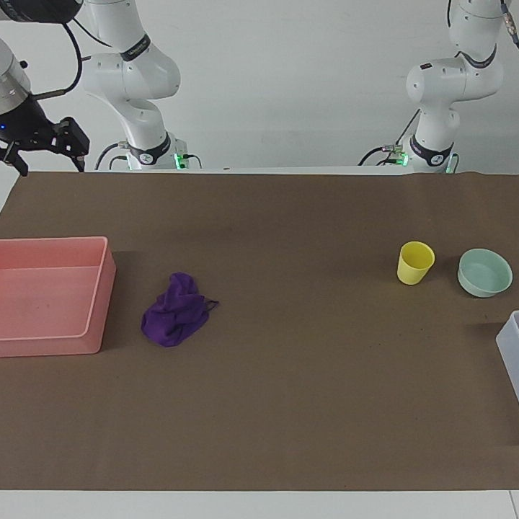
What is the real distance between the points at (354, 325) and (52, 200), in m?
0.85
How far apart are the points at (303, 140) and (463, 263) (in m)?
1.10
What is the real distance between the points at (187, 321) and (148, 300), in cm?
11.5
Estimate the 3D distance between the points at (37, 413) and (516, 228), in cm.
116.6
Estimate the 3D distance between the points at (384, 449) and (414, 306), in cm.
32.2
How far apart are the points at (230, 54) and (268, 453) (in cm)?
135.7
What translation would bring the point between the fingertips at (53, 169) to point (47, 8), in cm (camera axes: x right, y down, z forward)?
10.7, -14.4, -21.7
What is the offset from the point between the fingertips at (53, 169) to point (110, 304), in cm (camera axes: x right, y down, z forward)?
-0.4, 25.0, 24.8
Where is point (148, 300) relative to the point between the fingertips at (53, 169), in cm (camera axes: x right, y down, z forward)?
7.7, 24.2, 26.0
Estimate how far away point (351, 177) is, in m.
1.24
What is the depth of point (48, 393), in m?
0.87
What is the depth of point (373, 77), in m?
1.69
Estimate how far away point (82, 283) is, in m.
1.01
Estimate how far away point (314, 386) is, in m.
0.89
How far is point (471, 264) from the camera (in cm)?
105.3
